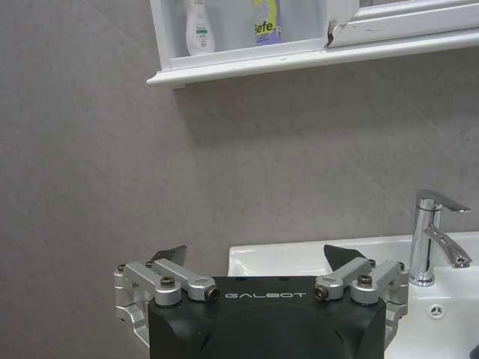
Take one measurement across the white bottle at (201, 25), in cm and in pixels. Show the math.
Physical span ~ 4.1 cm
Edge pixels: (186, 27), (210, 25)
Apparent span = sqrt((210 - 186)**2 + (27 - 25)**2) = 24 px
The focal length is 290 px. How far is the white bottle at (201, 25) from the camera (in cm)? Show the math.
Depth = focal length * physical span / apparent span = 290 * 4.1 / 24 = 49.5 cm
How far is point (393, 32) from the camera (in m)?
0.437
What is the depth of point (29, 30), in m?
0.603
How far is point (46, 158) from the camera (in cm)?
67.8
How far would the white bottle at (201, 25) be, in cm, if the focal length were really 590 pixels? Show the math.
Depth = focal length * physical span / apparent span = 590 * 4.1 / 24 = 100.8 cm
